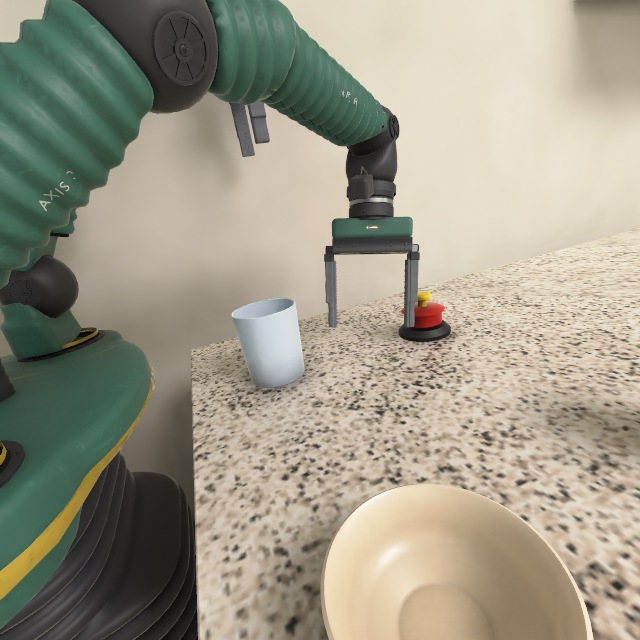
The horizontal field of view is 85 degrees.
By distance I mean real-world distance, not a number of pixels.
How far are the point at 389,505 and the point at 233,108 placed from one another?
2.359 feet

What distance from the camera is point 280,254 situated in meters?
0.844

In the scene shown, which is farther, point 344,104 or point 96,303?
point 96,303

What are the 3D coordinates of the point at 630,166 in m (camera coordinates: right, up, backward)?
(1.074, 0.531, -1.196)

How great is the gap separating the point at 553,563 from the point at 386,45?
1003 mm

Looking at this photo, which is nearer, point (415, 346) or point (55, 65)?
point (55, 65)

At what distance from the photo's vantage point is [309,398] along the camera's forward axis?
0.416 meters

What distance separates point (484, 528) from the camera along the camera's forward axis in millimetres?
194

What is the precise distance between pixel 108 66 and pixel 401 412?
362mm

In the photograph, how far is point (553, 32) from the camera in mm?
963

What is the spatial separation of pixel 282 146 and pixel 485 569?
0.819 metres

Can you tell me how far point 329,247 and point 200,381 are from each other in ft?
0.898

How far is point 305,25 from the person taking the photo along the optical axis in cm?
74.5

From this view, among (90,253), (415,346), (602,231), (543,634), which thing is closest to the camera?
(543,634)

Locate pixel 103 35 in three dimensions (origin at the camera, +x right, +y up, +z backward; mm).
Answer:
(-129, 170, -206)

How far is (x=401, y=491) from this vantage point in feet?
0.687

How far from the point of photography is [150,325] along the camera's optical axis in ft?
2.559

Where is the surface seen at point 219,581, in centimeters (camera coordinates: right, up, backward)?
(-6.4, -16.7, -22.1)

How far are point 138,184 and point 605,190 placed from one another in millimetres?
1438

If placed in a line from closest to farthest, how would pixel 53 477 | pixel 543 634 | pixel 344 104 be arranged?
pixel 543 634, pixel 53 477, pixel 344 104

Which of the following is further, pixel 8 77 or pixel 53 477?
pixel 53 477

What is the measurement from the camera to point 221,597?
21.2 centimetres

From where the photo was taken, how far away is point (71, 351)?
1.861 feet
